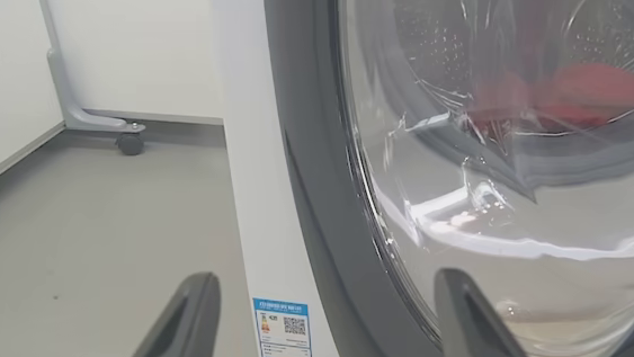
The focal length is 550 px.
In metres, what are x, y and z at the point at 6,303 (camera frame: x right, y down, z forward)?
(-0.465, 0.188, 0.799)

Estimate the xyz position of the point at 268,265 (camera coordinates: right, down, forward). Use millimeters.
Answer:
(-49, 91, 553)

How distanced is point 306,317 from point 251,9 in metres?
0.314

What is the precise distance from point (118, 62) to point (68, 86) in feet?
0.473

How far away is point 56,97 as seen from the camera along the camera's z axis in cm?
124.6

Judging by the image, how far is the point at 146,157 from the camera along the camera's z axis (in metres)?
1.239

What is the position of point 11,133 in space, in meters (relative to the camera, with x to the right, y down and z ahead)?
(-0.616, -0.088, 1.110)

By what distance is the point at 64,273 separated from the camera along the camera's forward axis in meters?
0.861

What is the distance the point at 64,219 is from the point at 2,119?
0.258m

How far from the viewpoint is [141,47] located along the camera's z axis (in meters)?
1.182

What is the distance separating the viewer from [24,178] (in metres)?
1.157

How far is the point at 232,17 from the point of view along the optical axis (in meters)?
0.440

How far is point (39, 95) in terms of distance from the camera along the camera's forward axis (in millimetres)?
1187

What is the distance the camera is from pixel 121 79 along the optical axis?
1224 millimetres

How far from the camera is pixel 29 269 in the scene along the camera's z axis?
0.869m

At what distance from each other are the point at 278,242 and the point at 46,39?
3.065 ft
